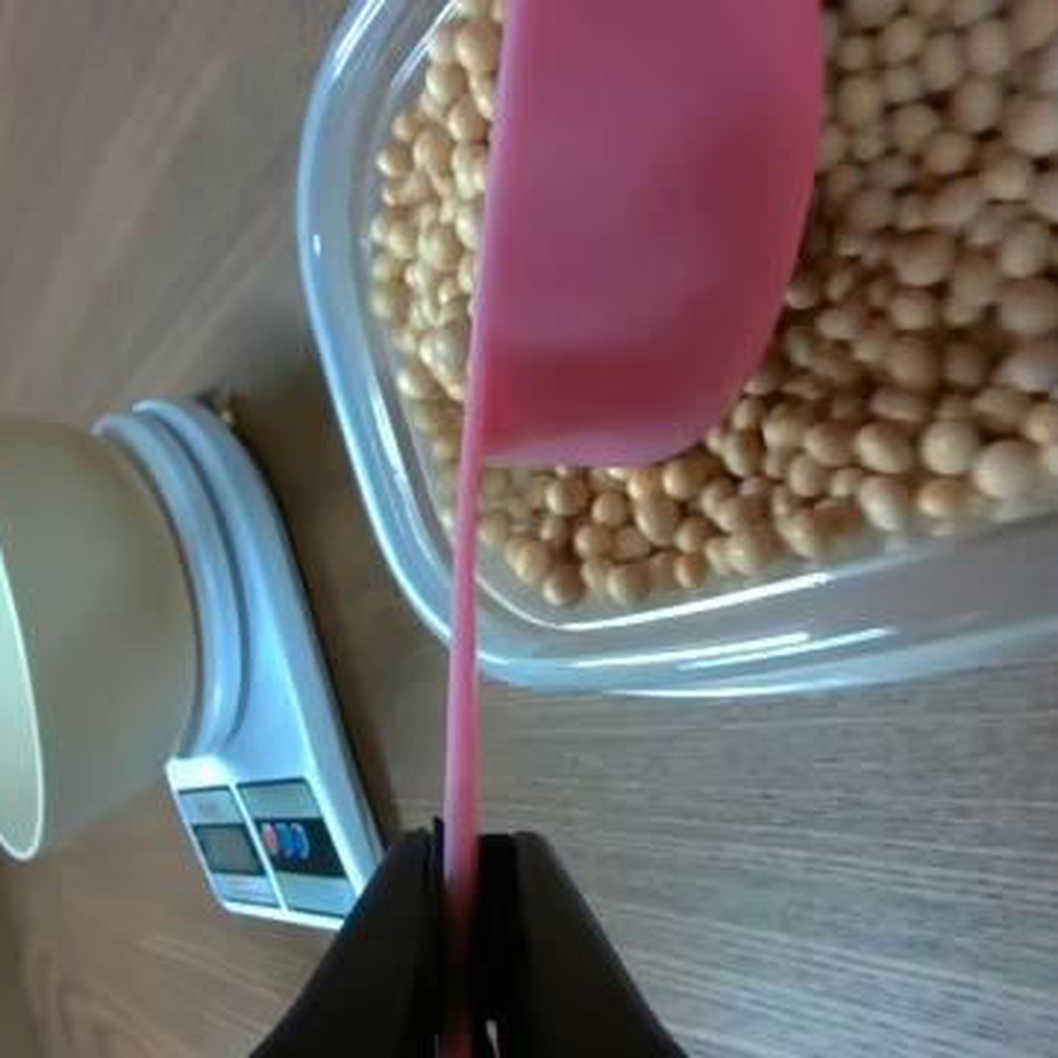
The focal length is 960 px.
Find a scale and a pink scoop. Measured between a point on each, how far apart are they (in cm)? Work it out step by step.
Scale: pixel (260, 768), depth ≈ 36.1 cm
Pink scoop: pixel (598, 101), depth ≈ 8.4 cm
Gap in the image plane ≈ 15.9 cm
Depth gap = 36.1 - 8.4 = 27.7 cm
Straight-line distance = √(gap in the image plane² + depth gap²) = √(15.9² + 27.7²) = 31.9 cm
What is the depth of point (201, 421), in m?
0.36
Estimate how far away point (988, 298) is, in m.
0.12
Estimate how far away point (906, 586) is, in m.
0.11
